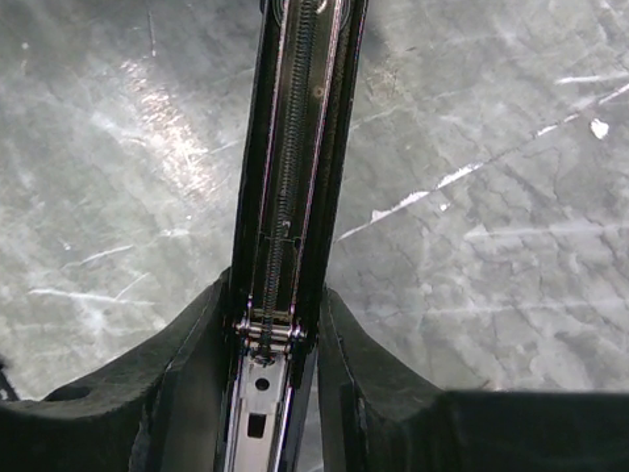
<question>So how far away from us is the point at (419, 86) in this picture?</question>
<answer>7.5 inches or so.</answer>
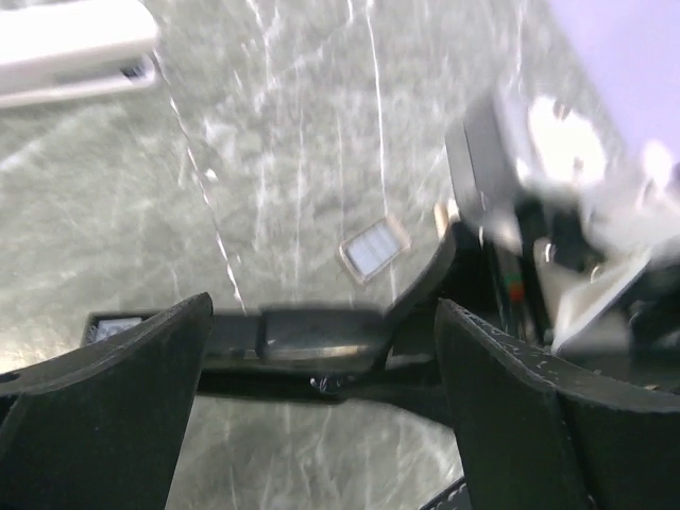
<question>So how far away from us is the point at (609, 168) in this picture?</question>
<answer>4.7 inches or so.</answer>
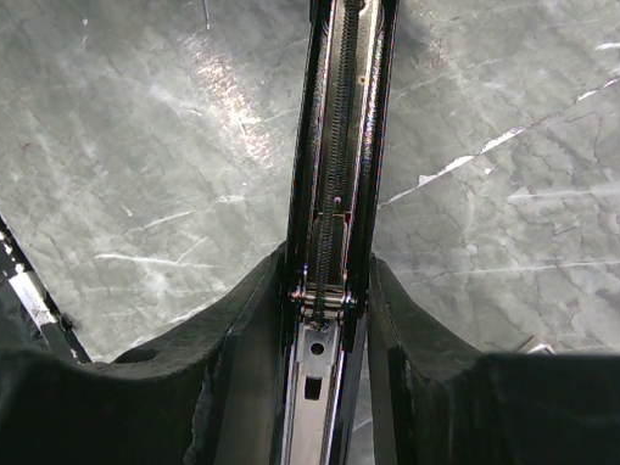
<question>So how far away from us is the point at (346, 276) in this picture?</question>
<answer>5.2 inches or so.</answer>
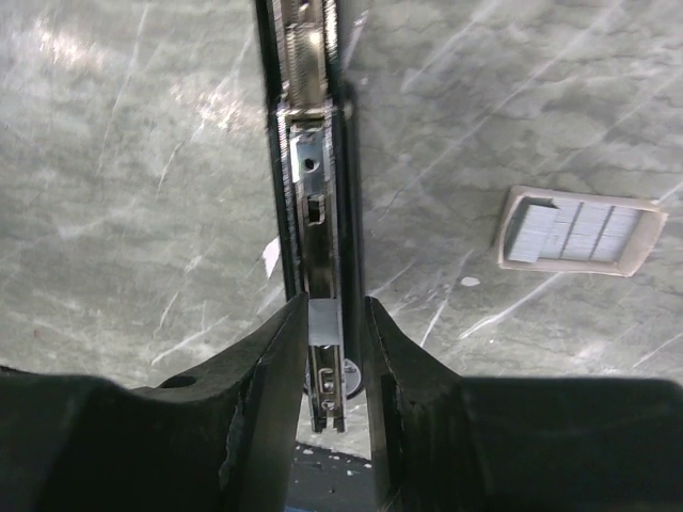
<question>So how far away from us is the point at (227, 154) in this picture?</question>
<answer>6.2 inches or so.</answer>
